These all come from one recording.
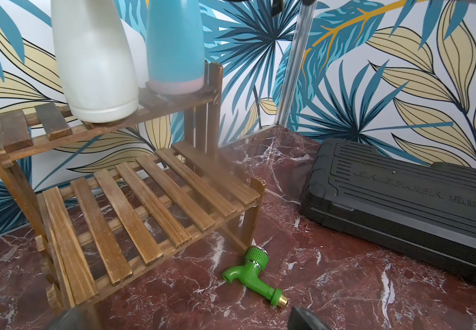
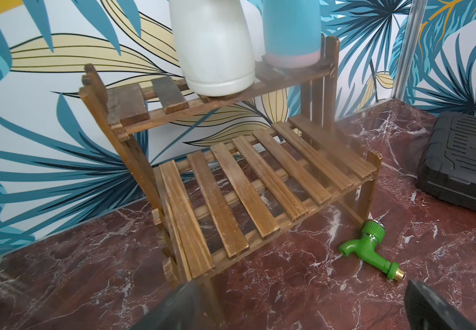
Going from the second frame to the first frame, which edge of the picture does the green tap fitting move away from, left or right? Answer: right
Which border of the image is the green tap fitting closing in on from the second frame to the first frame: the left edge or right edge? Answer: left edge
